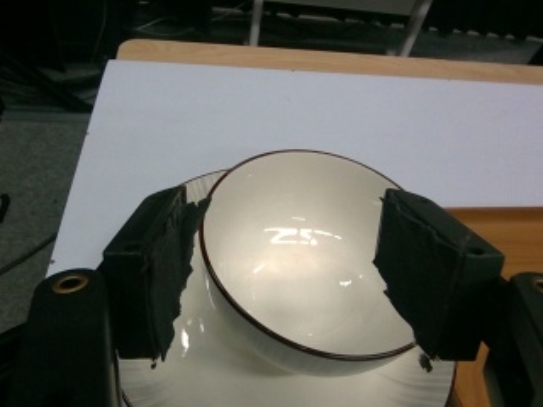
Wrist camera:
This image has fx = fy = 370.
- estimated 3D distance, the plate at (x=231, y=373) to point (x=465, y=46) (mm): 2513
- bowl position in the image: (x=299, y=255)
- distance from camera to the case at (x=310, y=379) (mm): Case not visible
